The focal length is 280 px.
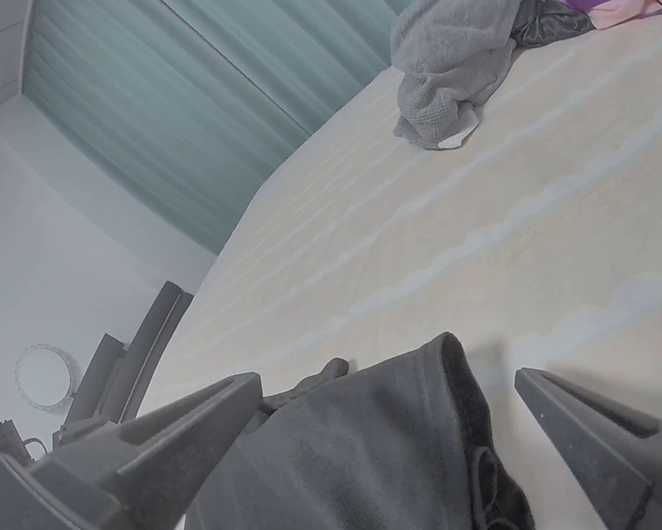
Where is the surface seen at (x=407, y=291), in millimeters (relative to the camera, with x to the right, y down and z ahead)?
(50, 18, 181)

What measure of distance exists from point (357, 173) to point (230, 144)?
160.0 centimetres

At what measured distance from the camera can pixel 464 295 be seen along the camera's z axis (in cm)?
14.2

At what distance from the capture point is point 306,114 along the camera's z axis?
1.448 m

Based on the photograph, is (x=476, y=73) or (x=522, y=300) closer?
(x=522, y=300)

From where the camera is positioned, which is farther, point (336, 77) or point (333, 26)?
point (336, 77)

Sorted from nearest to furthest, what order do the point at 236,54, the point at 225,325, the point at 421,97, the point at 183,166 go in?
the point at 421,97
the point at 225,325
the point at 236,54
the point at 183,166

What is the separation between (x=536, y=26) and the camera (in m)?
0.195

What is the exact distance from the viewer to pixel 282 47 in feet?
3.899

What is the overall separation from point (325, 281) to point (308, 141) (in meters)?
1.102

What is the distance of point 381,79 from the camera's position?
2.703ft

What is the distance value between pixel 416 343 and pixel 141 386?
218.8 centimetres

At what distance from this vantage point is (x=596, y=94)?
0.120 metres

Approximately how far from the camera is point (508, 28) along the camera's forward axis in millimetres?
211

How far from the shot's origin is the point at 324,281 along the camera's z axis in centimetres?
28.2

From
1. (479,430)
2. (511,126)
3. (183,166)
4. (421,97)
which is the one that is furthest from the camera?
(183,166)

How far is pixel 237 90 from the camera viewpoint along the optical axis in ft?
4.605

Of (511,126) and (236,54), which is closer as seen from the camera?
(511,126)

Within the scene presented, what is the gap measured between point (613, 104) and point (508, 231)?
4.75 inches

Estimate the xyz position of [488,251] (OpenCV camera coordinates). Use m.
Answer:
(0.090, -0.007, 0.144)

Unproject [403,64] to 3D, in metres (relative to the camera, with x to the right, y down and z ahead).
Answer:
(0.071, -0.211, 0.244)

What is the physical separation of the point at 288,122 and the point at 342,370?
161.6 cm

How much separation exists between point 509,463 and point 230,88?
1.820m
